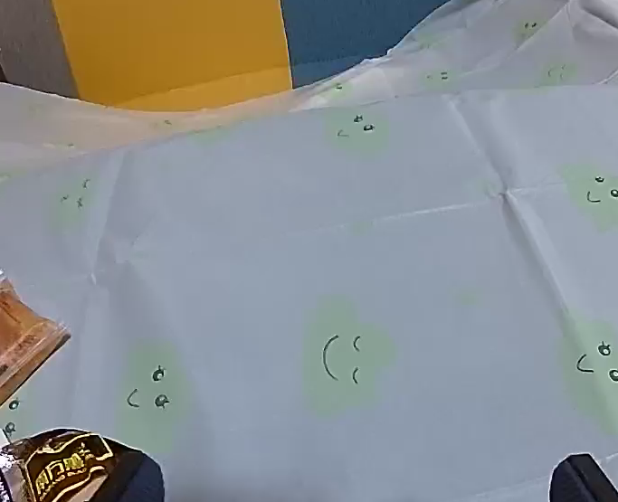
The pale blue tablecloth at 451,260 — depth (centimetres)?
28.9 centimetres.

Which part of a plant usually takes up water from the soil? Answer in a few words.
The roots

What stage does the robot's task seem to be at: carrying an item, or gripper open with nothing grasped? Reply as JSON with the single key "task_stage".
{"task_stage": "gripper open with nothing grasped"}

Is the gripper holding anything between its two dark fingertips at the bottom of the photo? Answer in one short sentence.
No, there is nothing held between the two fingertips.

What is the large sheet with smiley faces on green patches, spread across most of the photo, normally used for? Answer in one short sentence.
A cloth like this is normally used to cover and protect a surface such as a table.

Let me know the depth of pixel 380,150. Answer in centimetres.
36.6 centimetres.

